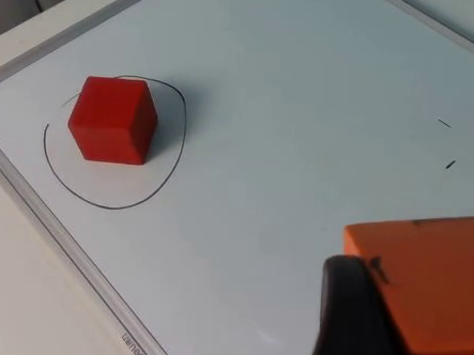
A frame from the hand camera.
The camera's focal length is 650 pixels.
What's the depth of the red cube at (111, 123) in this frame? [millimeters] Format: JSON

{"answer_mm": 490}

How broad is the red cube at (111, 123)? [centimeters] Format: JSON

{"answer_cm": 7.0}

